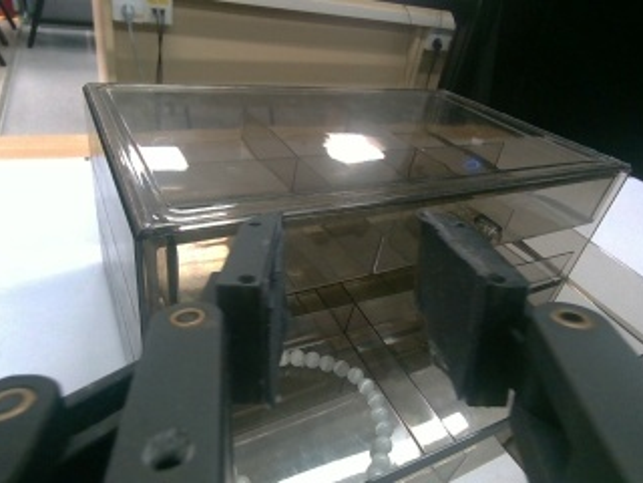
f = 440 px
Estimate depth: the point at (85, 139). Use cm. 40.3 centimeters or so.
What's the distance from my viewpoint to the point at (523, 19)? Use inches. Maybe 50.9 inches.
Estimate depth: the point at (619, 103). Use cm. About 108.0 centimeters from the camera.
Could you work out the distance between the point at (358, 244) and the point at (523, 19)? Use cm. They're about 144.0 centimeters apart.
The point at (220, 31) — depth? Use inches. 52.7 inches.
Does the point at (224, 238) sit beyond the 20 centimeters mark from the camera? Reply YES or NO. NO
